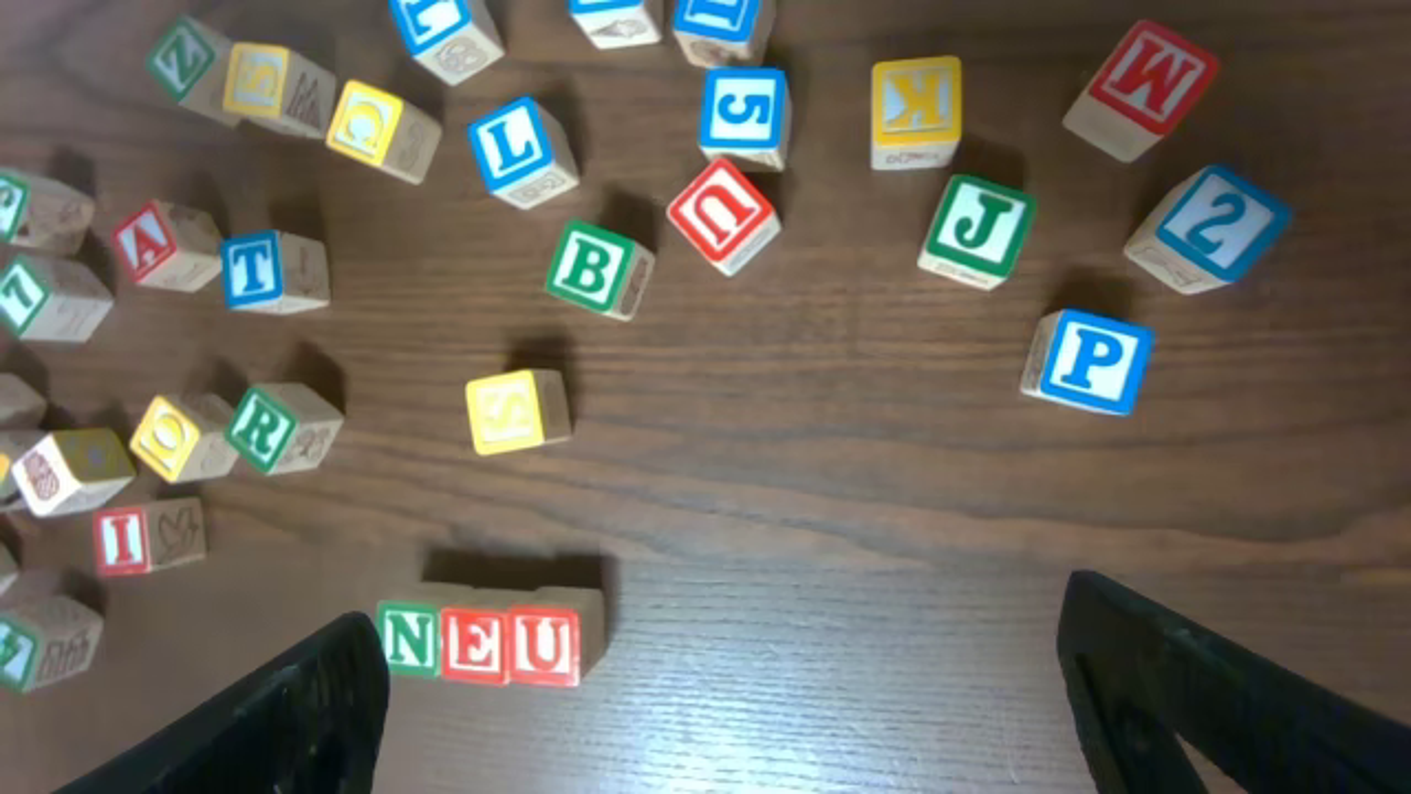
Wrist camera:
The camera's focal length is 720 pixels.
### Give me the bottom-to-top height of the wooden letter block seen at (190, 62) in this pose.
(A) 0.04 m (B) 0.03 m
(B) 0.03 m

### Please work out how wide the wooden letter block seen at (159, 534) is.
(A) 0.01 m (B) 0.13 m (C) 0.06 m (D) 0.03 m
(D) 0.03 m

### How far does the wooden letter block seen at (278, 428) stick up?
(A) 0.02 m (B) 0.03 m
(B) 0.03 m

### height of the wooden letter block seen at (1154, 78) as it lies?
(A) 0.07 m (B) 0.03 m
(B) 0.03 m

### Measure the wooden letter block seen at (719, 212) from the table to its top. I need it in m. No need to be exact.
0.03 m

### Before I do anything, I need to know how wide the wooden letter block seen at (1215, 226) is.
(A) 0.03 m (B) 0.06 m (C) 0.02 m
(A) 0.03 m

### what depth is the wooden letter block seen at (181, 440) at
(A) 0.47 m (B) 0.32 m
(B) 0.32 m

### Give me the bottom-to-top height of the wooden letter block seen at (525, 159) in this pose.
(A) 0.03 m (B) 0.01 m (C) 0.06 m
(A) 0.03 m

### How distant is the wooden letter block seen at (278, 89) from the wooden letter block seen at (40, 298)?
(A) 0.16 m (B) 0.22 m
(A) 0.16 m

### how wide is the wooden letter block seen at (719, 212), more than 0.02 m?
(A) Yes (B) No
(A) Yes

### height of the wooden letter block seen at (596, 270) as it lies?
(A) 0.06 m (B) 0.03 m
(B) 0.03 m

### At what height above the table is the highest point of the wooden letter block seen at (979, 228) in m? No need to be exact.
0.03 m

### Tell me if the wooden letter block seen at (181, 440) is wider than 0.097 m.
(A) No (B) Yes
(A) No

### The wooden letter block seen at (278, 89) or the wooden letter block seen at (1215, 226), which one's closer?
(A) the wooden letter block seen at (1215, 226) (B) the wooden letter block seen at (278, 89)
(A) the wooden letter block seen at (1215, 226)

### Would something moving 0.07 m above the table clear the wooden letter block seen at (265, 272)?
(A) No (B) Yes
(B) Yes

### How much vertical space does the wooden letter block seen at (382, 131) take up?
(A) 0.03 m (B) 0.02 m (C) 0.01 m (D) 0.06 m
(A) 0.03 m

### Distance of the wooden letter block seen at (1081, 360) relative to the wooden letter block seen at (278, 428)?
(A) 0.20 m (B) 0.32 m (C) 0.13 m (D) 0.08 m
(B) 0.32 m

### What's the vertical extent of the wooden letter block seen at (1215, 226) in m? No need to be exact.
0.03 m

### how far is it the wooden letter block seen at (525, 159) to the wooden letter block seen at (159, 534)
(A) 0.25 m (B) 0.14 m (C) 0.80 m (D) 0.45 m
(A) 0.25 m

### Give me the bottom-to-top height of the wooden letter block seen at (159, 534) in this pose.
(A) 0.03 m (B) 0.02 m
(A) 0.03 m

